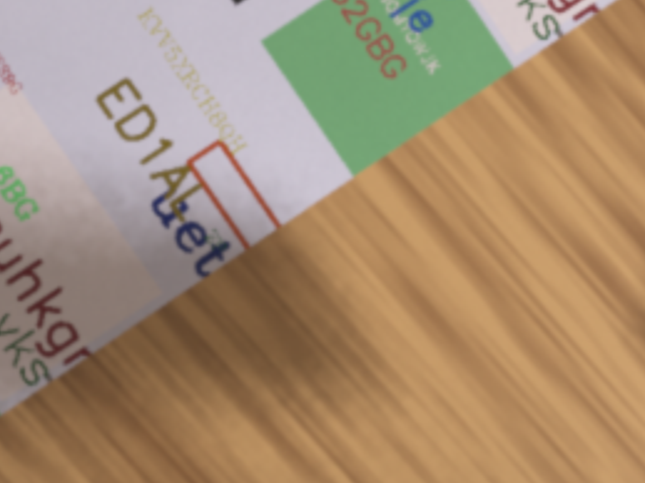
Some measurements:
1. I'd like to know the distance between the surface at (x=556, y=98) and the surface at (x=105, y=220).
[a] 4.0 cm
[b] 12.5 cm
[c] 7.1 cm
c
2. what depth is the surface at (x=38, y=357) at
[a] 2.7 cm
[b] 5.2 cm
[c] 18.7 cm
[d] 9.8 cm
c
3. How far is the surface at (x=404, y=481) from me, looking through this camera?
[a] 18.4 cm
[b] 5.4 cm
[c] 12.3 cm
[d] 8.2 cm
a
4. Please compute the straight-line distance between the surface at (x=404, y=481) and the surface at (x=559, y=68).
[a] 0.9 cm
[b] 3.4 cm
[c] 6.8 cm
[d] 1.7 cm
c
5. How far is the surface at (x=257, y=287) from me, looking through this camera?
[a] 18.4 cm
[b] 8.4 cm
a
